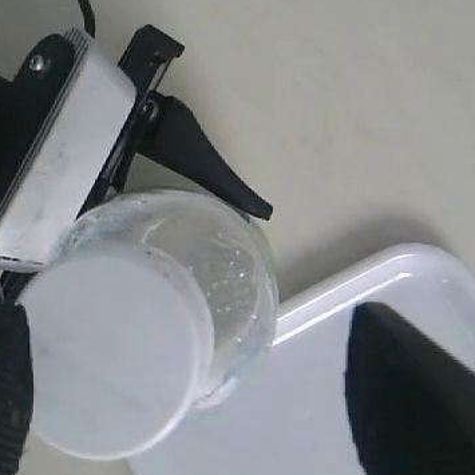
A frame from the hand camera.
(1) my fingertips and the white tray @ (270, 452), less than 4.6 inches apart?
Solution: nope
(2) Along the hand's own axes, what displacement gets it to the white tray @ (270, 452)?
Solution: 1.7 inches to the right, 7.0 inches down, 6.4 inches forward
